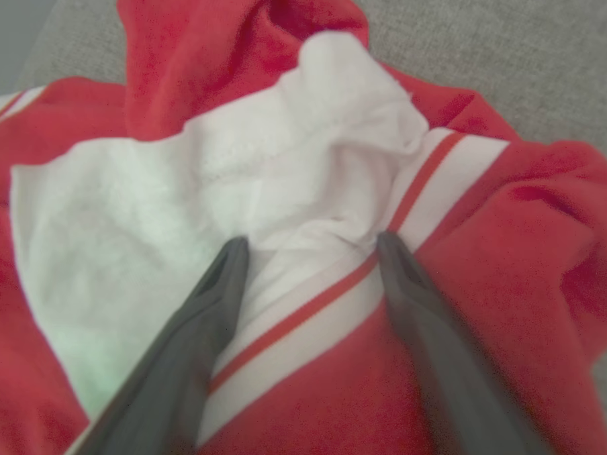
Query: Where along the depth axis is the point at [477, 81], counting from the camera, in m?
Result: 0.089 meters
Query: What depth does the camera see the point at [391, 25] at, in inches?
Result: 3.8 inches
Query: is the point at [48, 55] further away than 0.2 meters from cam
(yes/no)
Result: No
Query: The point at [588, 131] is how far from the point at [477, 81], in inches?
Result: 1.3 inches
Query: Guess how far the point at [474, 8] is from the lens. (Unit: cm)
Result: 9.0 centimeters
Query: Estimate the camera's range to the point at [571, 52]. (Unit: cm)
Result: 8.3 centimeters
